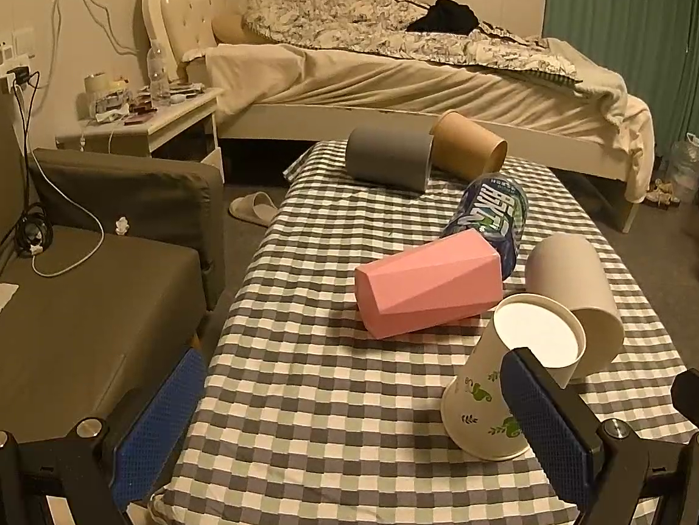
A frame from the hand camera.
A straight line from the bed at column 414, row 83 to the nightstand at column 147, row 126 would be 874 millimeters long.
The span of the dark grey cup at column 390, row 160 from edge to edge is 67 millimeters.
From the look of it, the brown cup at column 469, row 147 is 441 millimeters from the camera.
Of the nightstand and the light grey cup at column 573, row 291, the one farther from the camera is the nightstand.
Lengthwise, the dark grey cup at column 390, row 160 comes in at around 101 millimeters.
Between the checked table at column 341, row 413 and the blue-labelled bottle, the object deeper in the scene is the blue-labelled bottle.
Between the dark sofa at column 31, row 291 and the pink faceted cup at column 427, row 285, the one closer to the camera is the pink faceted cup.
